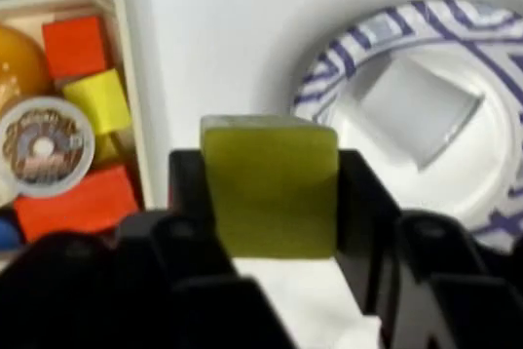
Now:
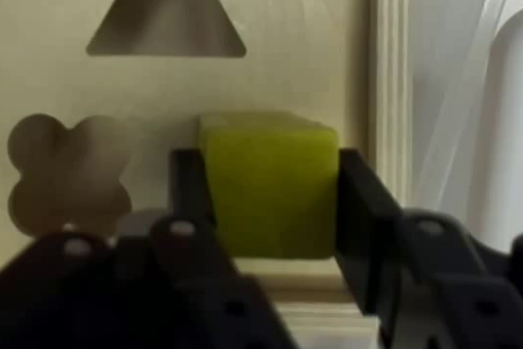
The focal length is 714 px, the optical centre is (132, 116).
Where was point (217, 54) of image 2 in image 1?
out of view
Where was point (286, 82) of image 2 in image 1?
out of view
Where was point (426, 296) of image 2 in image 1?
on the gripper
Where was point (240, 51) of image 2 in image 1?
out of view
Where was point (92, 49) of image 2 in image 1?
out of view
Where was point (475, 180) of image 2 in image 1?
out of view
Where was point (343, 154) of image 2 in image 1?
on the gripper
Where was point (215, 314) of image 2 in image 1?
on the gripper
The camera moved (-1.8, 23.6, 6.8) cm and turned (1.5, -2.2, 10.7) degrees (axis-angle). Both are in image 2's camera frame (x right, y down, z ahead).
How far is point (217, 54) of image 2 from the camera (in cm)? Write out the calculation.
Match in image 1: out of view, so can't triangulate
Estimated depth ≈ 21.6 cm
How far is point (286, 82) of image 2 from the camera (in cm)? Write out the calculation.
Match in image 1: out of view, so can't triangulate
Estimated depth ≈ 21.4 cm
